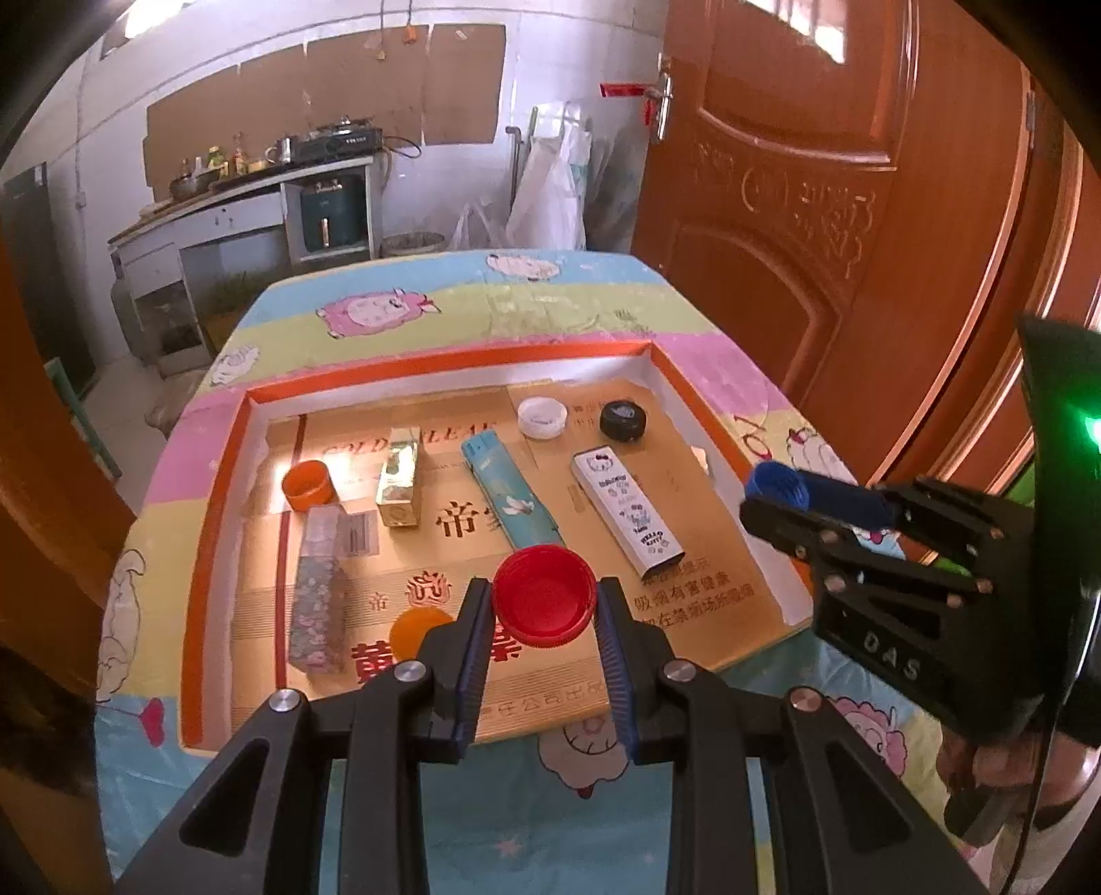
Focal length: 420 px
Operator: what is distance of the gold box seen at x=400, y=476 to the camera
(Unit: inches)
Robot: 8.1 inches.
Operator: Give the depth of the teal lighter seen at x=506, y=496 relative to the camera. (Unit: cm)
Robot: 21.2 centimeters.
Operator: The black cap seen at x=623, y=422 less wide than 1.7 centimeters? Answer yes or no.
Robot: No.
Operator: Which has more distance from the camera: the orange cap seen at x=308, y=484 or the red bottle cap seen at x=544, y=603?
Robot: The orange cap.
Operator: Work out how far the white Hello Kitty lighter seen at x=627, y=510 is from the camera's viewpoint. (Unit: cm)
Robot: 21.5 centimeters.
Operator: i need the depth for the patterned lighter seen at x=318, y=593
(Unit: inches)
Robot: 6.3 inches.
